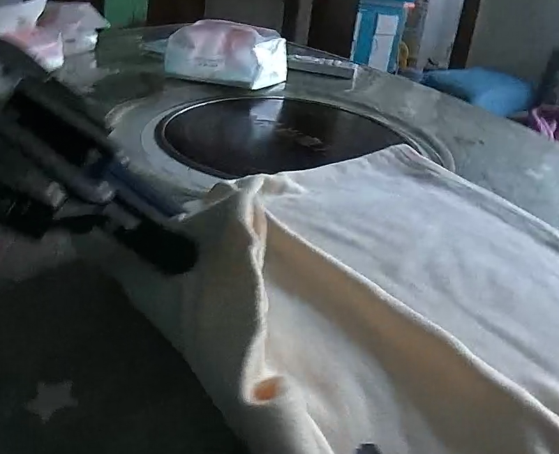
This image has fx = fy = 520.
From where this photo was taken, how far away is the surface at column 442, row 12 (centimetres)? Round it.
about 413 centimetres

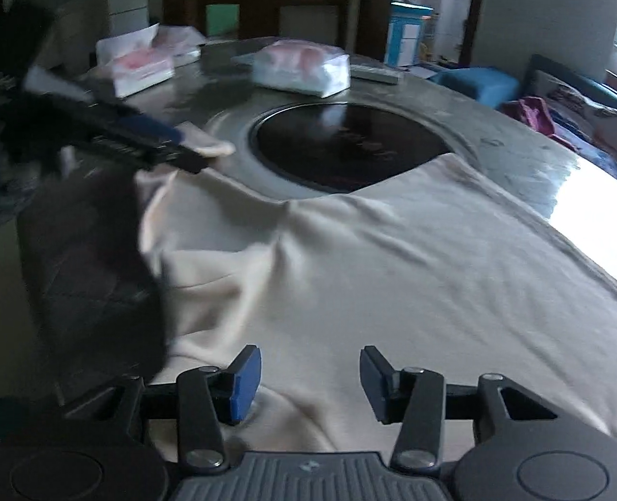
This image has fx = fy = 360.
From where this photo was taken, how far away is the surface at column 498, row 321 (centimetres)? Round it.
about 21 centimetres

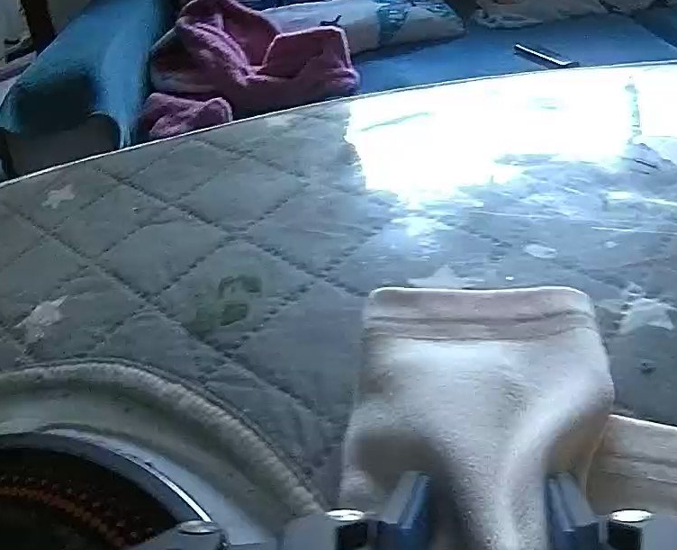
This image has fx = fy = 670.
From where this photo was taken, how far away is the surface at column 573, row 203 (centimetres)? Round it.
about 28 centimetres

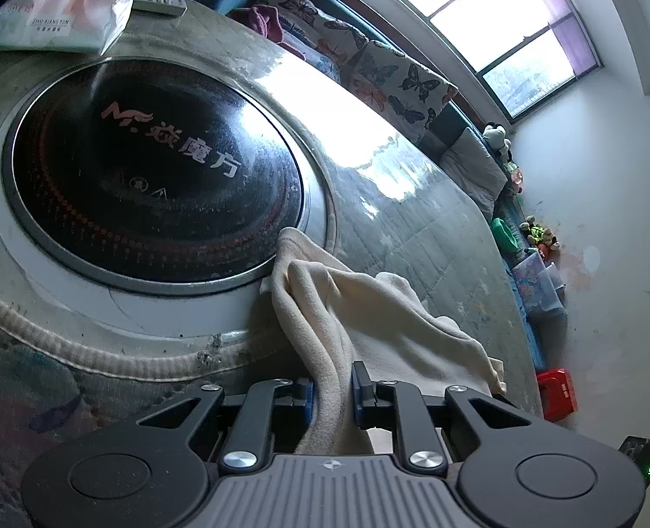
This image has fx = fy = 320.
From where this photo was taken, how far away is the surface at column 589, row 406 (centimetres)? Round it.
about 131 centimetres

